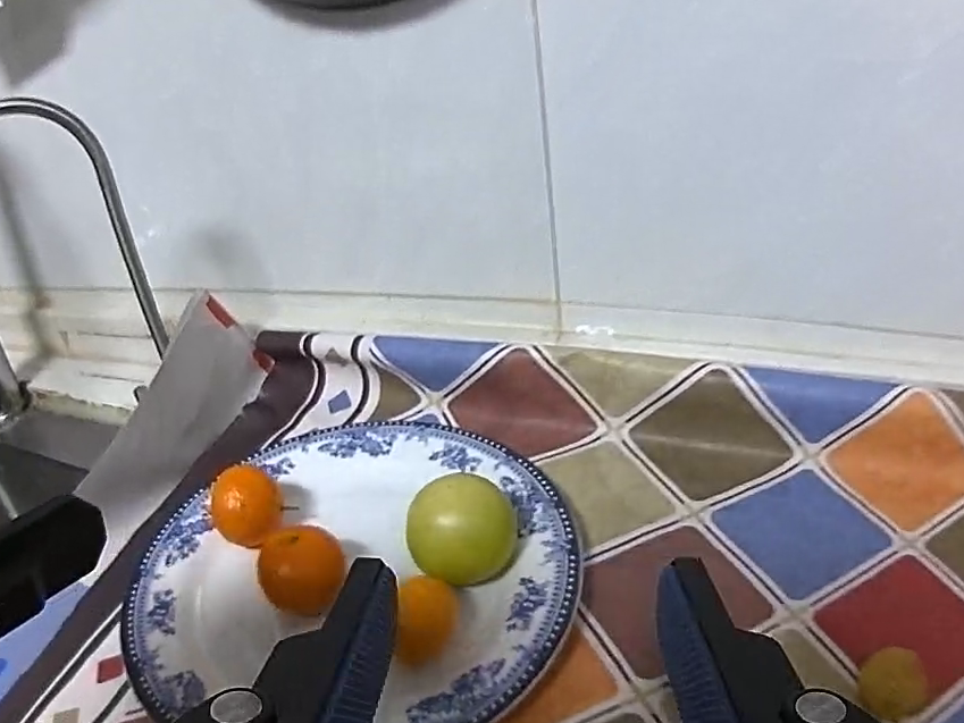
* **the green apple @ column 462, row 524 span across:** 48 millimetres.
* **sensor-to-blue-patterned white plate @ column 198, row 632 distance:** 278 millimetres.
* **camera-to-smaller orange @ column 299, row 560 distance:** 278 millimetres.
